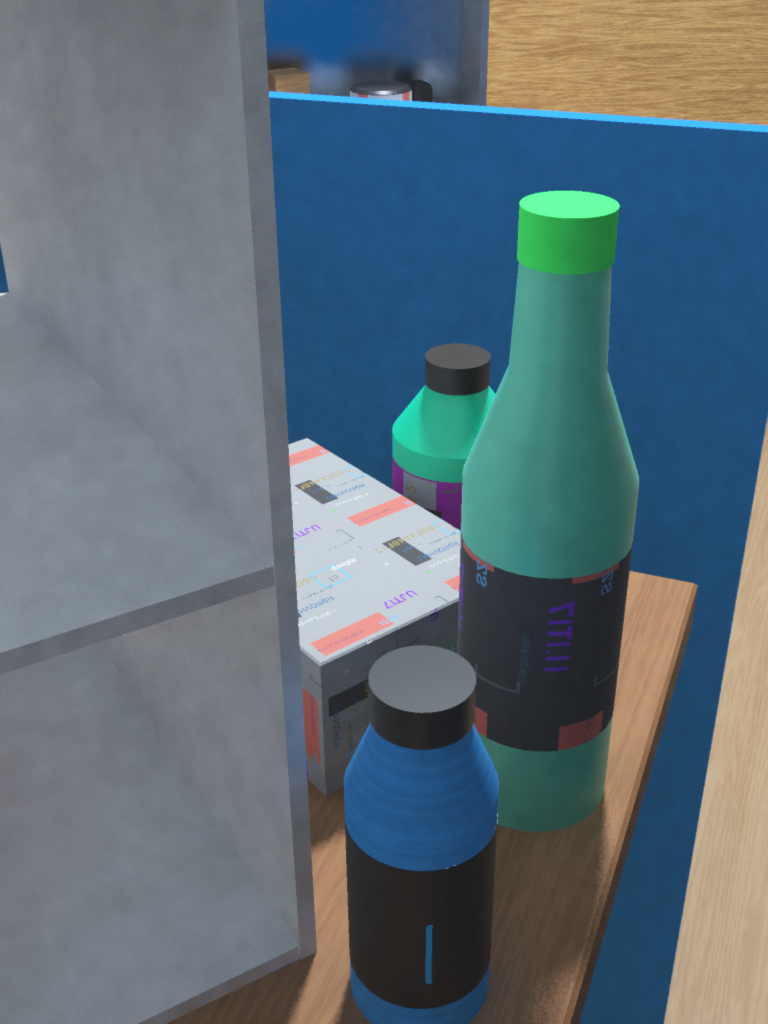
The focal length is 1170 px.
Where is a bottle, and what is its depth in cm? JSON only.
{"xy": [550, 525], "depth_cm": 37.9}
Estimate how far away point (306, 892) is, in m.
0.38
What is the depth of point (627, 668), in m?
0.53
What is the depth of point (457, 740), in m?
0.32
